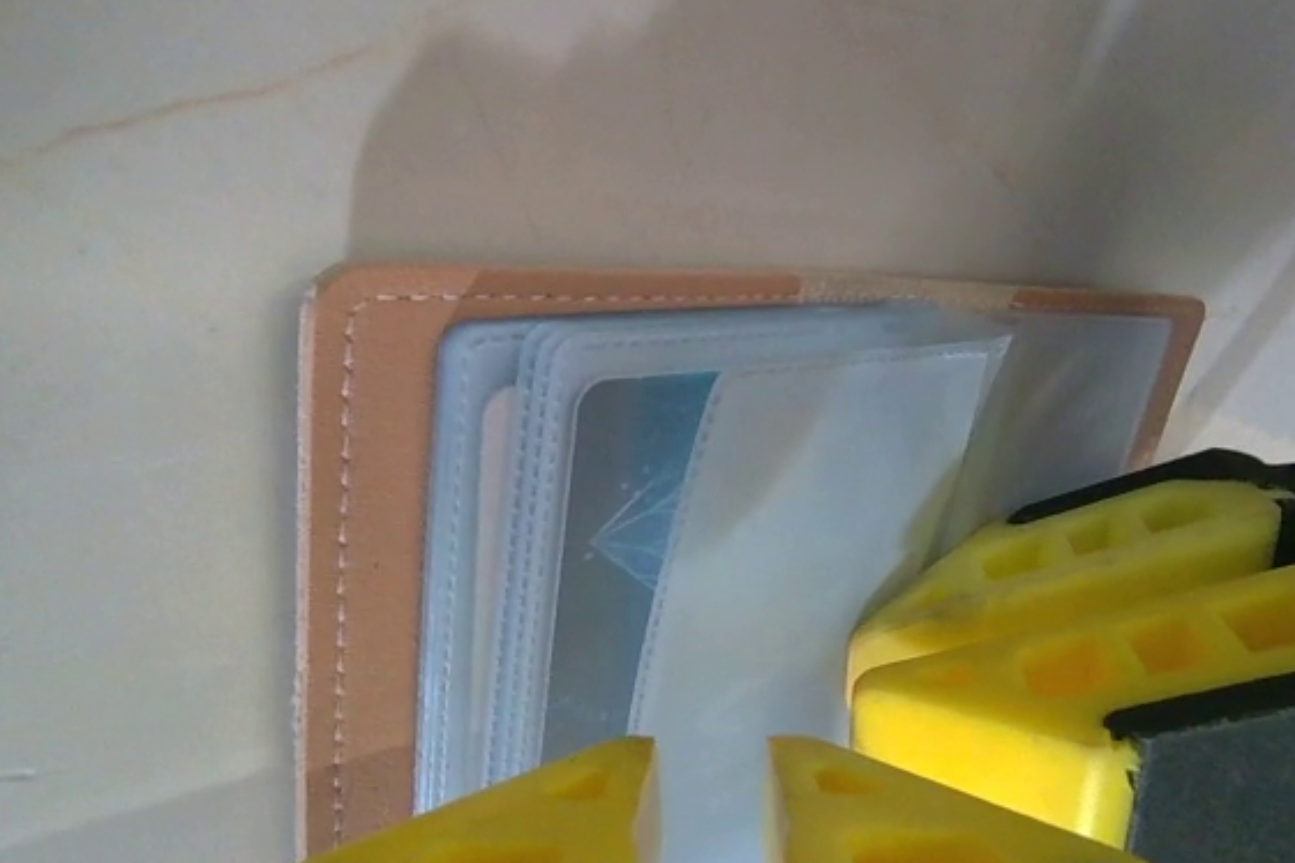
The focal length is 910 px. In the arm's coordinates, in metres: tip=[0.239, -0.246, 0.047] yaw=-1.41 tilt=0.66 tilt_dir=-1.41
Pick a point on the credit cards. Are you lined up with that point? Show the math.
Credit cards: at (626, 548)
Spot straight below the gripper: (584, 659)
Gap right in the picture ≈ 0.007 m
Gap up in the picture ≈ 0.013 m
Picture right, in the arm's axes = (cos(yaw), sin(yaw)) = (cos(-1.41), sin(-1.41)) = (0.160, -0.987)
Picture up, in the arm's axes = (-sin(yaw), cos(yaw)) = (0.987, 0.160)
Move = gap right * picture right + gap up * picture up = 0.007 * (0.160, -0.987) + 0.013 * (0.987, 0.160) = (0.014, -0.005) m
New position = tip + move = (0.239, -0.246) + (0.014, -0.005) = (0.253, -0.251) m
Length of the move = sqrt(0.014^2 + (-0.005)^2) = 0.015 m
Lined up (within 0.02 m)? 0.015 < 0.02, so yes
